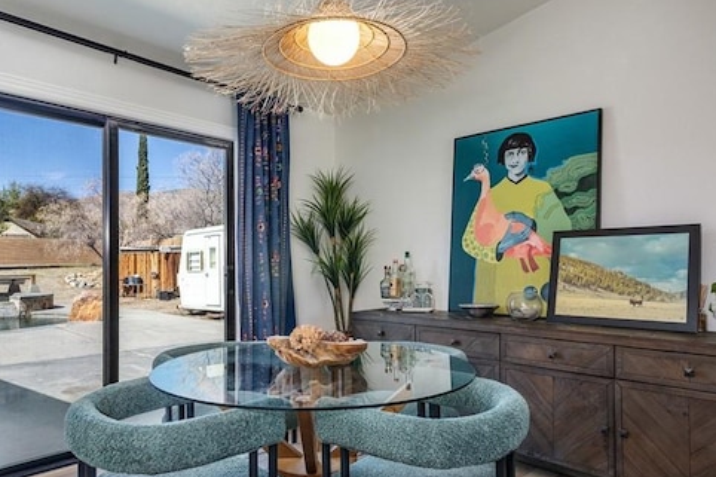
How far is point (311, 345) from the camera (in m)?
1.795
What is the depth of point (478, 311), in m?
2.846
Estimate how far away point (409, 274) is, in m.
3.416
